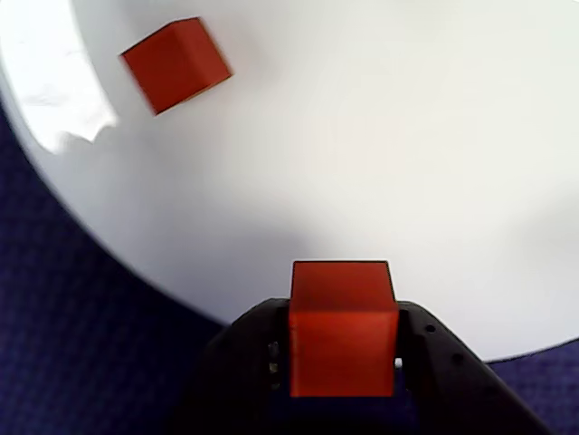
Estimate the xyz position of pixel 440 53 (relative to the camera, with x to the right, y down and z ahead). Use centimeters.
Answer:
(3.8, -5.3, 15.3)

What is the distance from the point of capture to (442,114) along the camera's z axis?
0.529ft

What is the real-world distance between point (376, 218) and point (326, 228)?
0.065 ft

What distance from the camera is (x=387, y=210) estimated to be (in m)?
0.178

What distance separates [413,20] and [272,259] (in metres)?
0.105

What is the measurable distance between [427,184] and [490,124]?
0.103 ft

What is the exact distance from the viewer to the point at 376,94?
0.536 ft

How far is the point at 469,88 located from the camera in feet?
0.511

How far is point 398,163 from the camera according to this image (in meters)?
0.171

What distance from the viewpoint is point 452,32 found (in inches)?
5.89

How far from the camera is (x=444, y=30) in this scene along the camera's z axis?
0.150m

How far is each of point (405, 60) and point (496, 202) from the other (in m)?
0.059

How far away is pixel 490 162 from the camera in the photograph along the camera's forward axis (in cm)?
16.3

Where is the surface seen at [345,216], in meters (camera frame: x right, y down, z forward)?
(0.007, 0.001, 0.183)

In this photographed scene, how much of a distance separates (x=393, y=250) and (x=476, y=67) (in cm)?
7.4

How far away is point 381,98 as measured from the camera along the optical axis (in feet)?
0.537

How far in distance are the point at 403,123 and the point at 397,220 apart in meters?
0.036

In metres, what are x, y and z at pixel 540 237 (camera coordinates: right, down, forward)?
(0.079, 0.009, 0.168)
